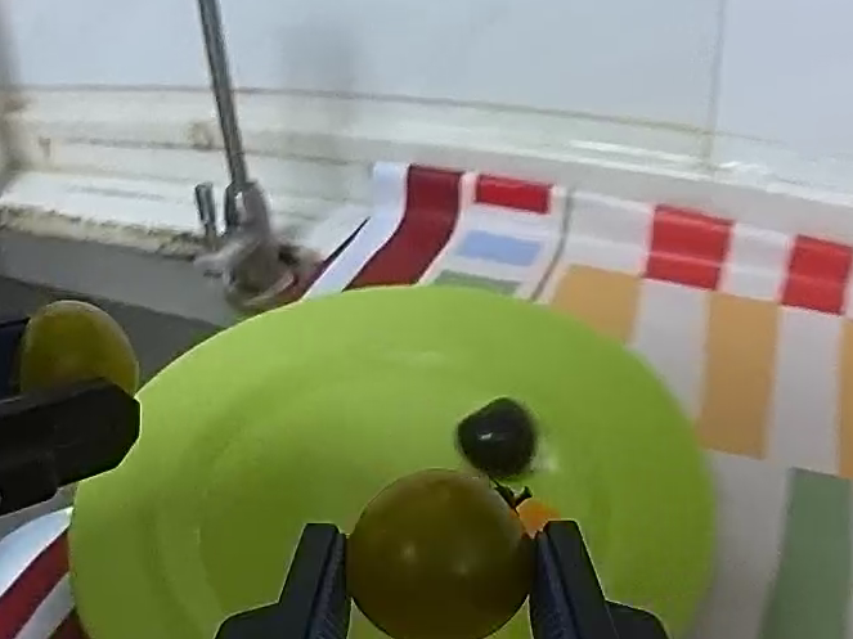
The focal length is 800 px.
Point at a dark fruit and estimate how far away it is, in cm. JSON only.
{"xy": [494, 437], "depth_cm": 26.7}
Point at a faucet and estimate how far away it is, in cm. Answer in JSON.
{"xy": [245, 252], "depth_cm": 38.8}
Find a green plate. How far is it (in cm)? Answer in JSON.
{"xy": [315, 403], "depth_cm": 31.2}
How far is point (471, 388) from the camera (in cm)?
31.4
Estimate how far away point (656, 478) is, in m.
0.259
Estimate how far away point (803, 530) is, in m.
0.254
